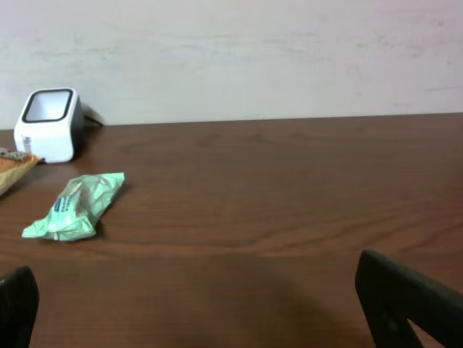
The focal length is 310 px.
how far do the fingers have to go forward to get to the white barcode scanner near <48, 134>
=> approximately 0.378 m
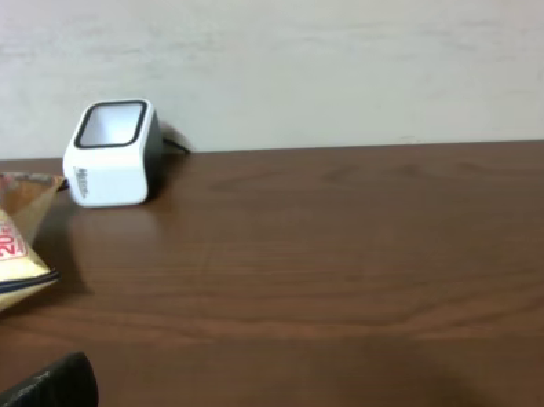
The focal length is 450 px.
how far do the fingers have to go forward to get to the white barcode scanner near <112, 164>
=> approximately 0.378 m
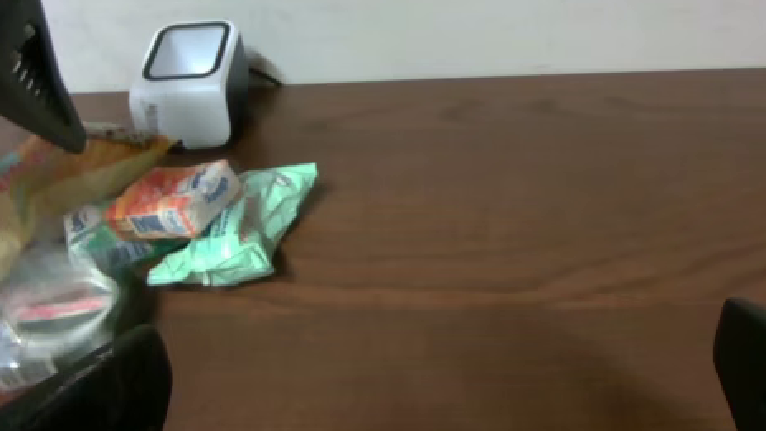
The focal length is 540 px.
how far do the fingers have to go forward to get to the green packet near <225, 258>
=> approximately 0.200 m
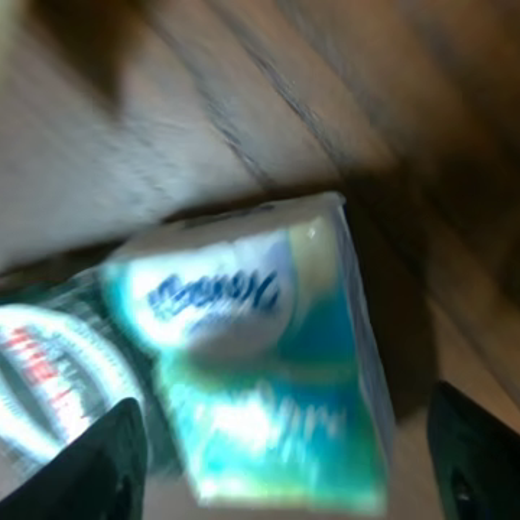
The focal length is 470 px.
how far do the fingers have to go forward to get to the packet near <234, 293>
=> approximately 0.014 m
